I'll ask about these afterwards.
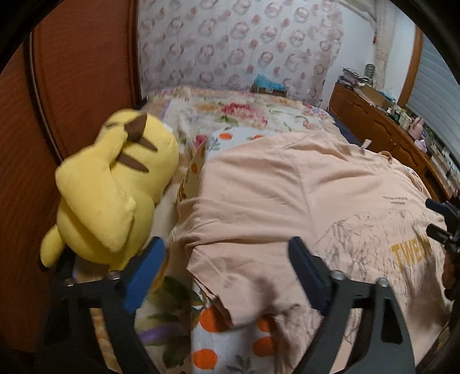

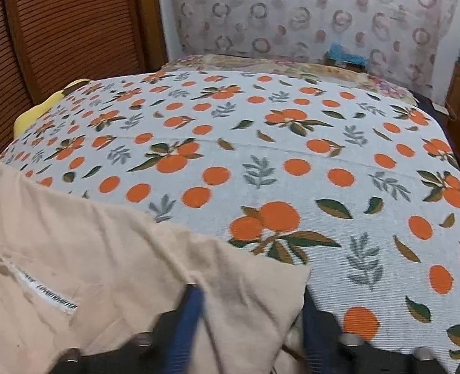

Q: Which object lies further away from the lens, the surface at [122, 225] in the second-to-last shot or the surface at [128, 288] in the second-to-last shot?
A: That would be the surface at [122, 225] in the second-to-last shot.
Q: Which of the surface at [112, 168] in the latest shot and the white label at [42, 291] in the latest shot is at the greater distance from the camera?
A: My answer is the surface at [112, 168] in the latest shot.
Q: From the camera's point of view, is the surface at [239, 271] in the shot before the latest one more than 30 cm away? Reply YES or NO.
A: NO
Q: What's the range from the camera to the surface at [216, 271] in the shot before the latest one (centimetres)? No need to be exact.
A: That's 14 cm.
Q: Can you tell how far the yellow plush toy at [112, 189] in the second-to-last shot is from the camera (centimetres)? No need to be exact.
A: Somewhere near 26 cm.
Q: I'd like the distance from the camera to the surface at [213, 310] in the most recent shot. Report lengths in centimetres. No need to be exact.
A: Roughly 10 cm.
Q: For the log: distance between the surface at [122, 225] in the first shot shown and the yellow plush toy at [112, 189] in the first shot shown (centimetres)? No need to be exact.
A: Around 6 cm.
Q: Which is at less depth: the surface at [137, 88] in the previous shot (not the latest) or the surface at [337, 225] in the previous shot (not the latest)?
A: The surface at [337, 225] in the previous shot (not the latest) is closest.
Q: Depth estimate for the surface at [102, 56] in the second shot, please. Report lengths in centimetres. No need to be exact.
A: 103 cm or so.
